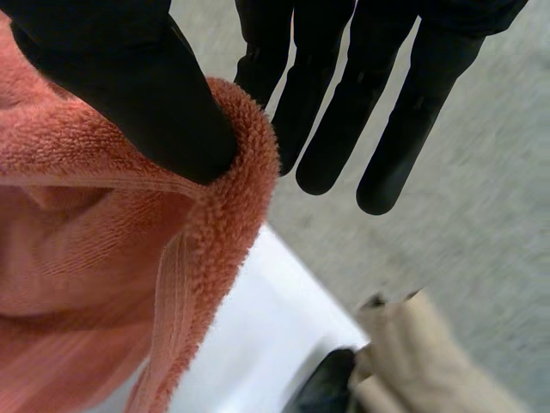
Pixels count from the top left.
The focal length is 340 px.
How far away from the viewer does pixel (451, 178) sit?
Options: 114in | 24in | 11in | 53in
24in
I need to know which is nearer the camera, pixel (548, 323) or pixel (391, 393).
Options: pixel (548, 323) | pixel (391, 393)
pixel (391, 393)
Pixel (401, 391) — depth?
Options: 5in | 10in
10in
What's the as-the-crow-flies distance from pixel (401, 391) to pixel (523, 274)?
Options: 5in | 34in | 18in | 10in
18in
